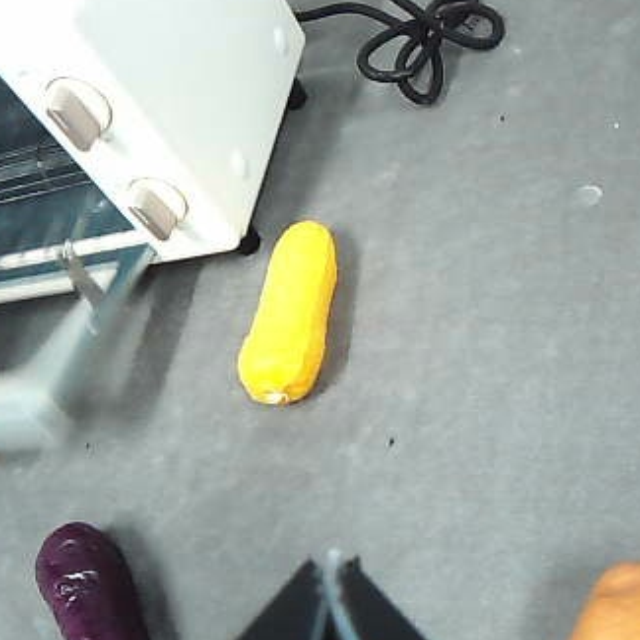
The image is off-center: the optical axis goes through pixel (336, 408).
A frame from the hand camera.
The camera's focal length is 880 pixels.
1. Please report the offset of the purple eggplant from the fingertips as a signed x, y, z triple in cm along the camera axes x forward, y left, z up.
32.5, 12.9, -6.7
